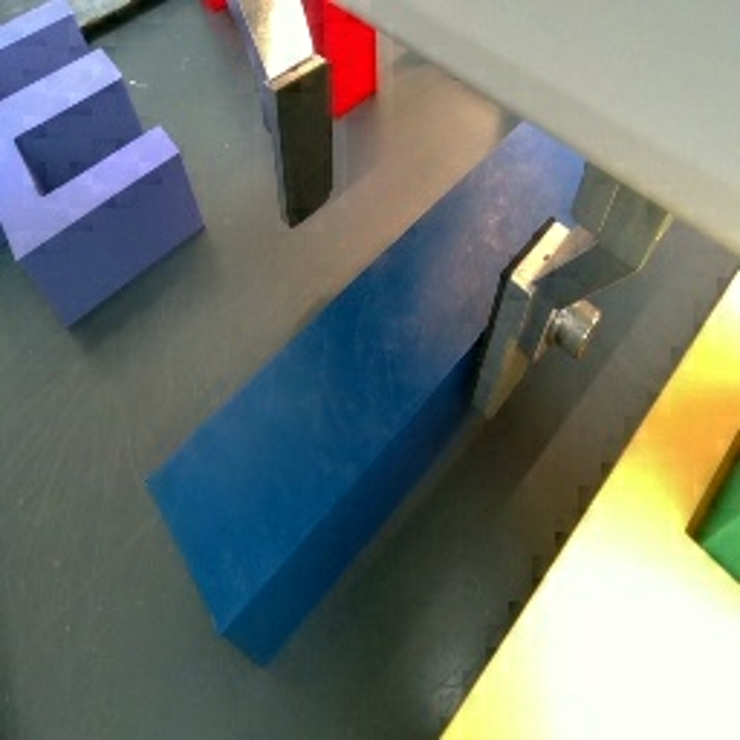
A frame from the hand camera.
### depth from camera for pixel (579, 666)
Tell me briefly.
Seen from the camera, pixel (579, 666) lies at a depth of 7.2 cm.

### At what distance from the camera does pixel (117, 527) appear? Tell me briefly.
Pixel (117, 527) appears at a camera distance of 14.6 cm.

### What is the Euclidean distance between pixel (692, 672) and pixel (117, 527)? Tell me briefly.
The distance separating pixel (692, 672) and pixel (117, 527) is roughly 15.2 cm.

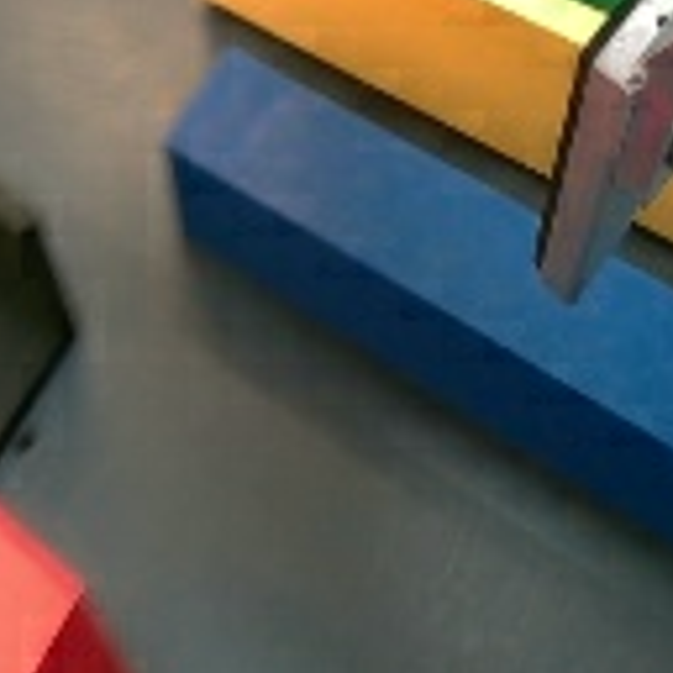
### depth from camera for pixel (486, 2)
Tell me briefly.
Seen from the camera, pixel (486, 2) lies at a depth of 25.7 cm.

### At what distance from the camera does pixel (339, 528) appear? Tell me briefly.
Pixel (339, 528) appears at a camera distance of 24.5 cm.

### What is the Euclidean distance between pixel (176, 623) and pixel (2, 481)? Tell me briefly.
The distance separating pixel (176, 623) and pixel (2, 481) is roughly 6.4 cm.

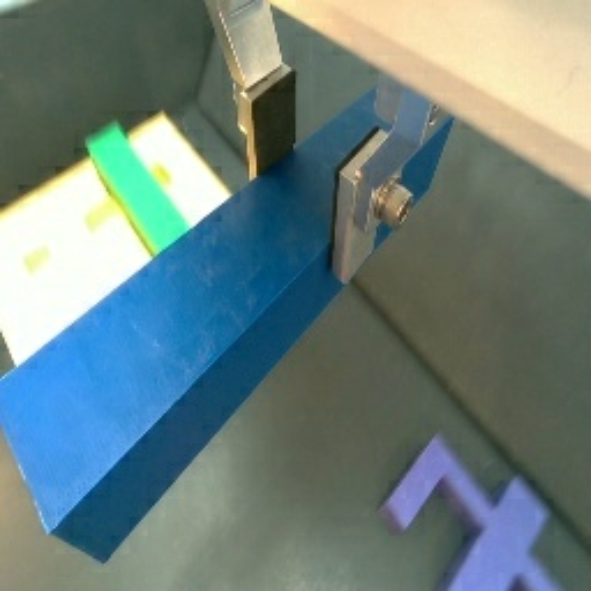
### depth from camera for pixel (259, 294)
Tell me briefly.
Seen from the camera, pixel (259, 294) lies at a depth of 11.3 cm.

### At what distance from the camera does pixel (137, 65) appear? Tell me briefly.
Pixel (137, 65) appears at a camera distance of 46.1 cm.

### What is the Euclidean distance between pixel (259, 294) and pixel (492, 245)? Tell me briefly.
The distance separating pixel (259, 294) and pixel (492, 245) is roughly 30.7 cm.

